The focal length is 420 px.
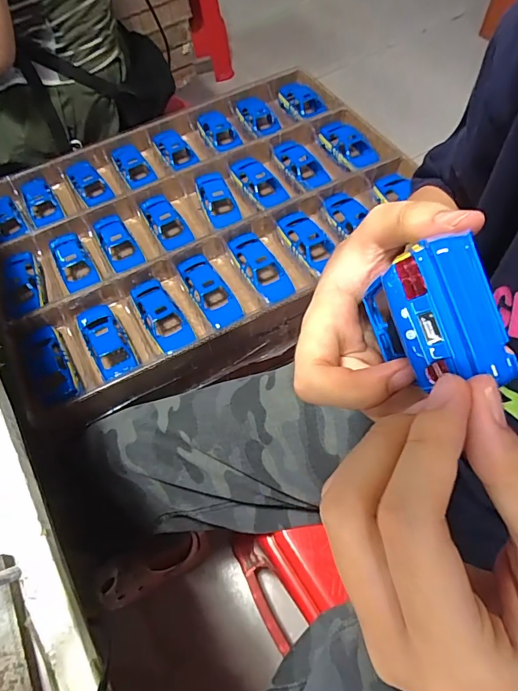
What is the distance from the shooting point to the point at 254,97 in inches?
31.49

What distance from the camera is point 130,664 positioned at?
2.527ft

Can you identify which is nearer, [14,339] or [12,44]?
[14,339]

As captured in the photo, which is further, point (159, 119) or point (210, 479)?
point (159, 119)

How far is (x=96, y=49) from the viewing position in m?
0.71

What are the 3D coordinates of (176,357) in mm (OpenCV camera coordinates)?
(-103, 15, 514)

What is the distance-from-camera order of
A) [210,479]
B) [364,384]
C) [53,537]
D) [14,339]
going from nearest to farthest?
[364,384]
[53,537]
[210,479]
[14,339]

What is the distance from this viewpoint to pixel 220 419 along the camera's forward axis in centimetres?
47.1

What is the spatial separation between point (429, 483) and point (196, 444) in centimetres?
38.3

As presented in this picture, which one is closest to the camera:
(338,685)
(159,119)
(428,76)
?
(338,685)

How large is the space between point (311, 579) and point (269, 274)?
1.307ft

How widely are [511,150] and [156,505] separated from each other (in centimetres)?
47.7

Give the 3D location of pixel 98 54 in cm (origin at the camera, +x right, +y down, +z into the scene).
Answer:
(-27.6, -49.8, 72.2)

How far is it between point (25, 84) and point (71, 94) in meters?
0.07

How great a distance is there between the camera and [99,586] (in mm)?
789

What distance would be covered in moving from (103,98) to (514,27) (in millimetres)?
726

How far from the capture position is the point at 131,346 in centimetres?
54.5

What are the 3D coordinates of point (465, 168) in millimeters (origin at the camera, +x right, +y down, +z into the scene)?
(137, -118, 298)

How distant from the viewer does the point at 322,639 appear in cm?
43.7

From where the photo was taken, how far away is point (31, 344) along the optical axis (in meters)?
0.52

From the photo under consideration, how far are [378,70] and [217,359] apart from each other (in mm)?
1833

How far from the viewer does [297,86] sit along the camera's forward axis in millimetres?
798

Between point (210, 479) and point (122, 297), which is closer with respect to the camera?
point (210, 479)
